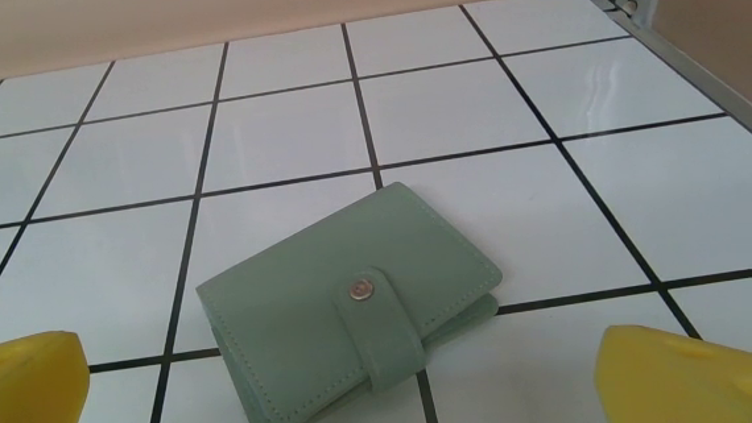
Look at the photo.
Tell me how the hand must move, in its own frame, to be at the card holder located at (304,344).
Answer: left 0.012 metres, down 0.077 metres and forward 0.079 metres
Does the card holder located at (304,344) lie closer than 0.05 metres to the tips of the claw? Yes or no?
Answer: no
